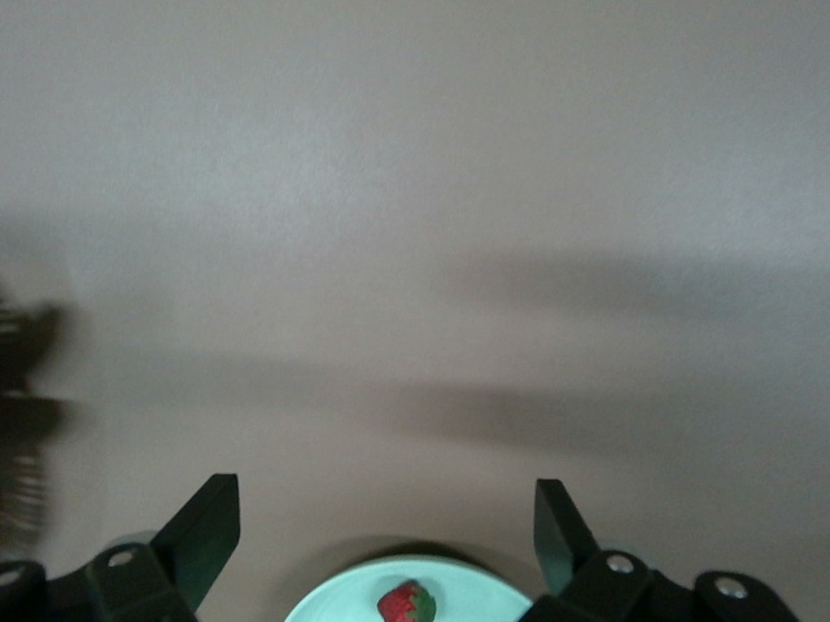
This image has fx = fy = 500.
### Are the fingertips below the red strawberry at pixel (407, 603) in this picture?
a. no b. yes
a.

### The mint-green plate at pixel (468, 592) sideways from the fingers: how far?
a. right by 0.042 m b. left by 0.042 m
a.

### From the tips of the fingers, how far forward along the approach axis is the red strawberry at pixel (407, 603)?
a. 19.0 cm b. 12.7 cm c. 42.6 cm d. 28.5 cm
b.

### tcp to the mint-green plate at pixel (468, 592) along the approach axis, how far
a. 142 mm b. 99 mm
a.

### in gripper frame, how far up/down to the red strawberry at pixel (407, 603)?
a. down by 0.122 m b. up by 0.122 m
a.

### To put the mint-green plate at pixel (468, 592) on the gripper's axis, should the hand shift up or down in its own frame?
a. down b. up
a.

